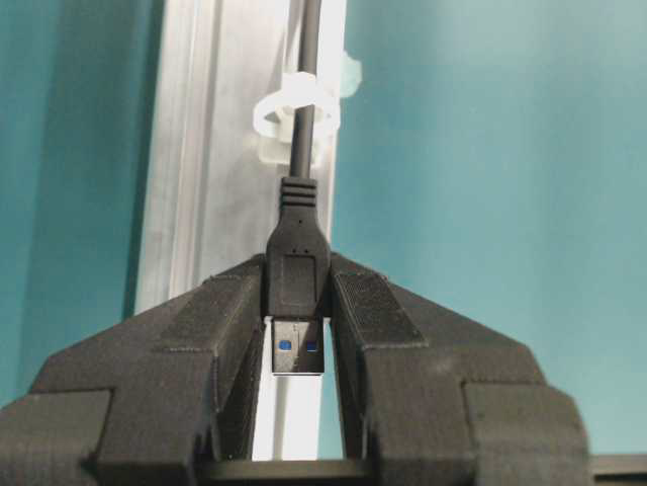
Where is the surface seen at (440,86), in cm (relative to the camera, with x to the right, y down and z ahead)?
(4.8, -5.7, 23.9)

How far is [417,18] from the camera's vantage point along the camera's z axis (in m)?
0.242

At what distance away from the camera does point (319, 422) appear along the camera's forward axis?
0.218 meters

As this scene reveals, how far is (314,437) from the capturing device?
7.98 inches

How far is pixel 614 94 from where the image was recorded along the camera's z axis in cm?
24.5

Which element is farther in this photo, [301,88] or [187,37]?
[187,37]

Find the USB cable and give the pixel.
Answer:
(299, 252)

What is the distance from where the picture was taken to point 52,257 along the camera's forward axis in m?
0.218

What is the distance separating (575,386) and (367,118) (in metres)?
0.122

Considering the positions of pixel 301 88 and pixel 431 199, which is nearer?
pixel 301 88

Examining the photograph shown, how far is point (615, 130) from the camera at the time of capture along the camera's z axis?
0.243 m

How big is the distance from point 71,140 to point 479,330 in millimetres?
174

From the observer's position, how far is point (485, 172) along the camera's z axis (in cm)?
23.7

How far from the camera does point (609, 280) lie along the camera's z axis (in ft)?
0.774

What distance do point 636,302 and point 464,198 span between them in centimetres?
7.4

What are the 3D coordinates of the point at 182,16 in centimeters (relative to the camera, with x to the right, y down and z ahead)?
(-4.2, -7.3, 21.0)

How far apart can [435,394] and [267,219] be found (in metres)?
0.129
